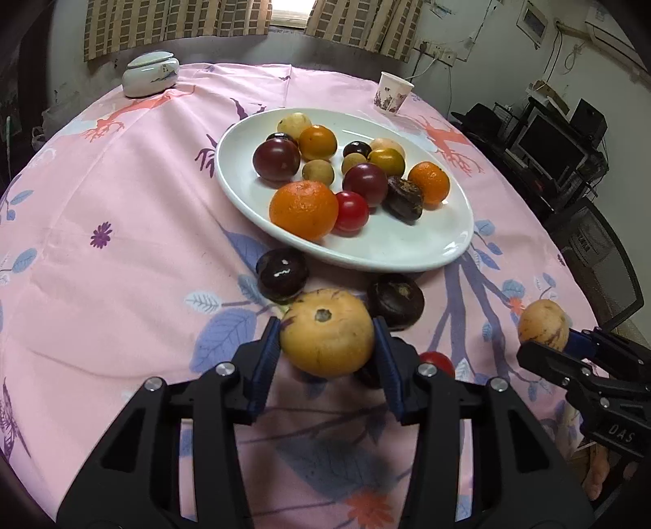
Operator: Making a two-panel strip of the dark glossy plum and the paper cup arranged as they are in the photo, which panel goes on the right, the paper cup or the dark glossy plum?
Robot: the paper cup
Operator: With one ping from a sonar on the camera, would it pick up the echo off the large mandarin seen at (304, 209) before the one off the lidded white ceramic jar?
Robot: yes
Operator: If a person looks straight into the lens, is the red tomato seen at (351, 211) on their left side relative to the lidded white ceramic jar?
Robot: yes
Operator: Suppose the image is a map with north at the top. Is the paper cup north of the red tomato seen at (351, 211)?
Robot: yes
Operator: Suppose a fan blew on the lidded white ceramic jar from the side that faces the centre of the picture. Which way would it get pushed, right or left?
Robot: left
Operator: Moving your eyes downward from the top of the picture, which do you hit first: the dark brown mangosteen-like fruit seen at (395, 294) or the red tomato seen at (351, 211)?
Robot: the red tomato
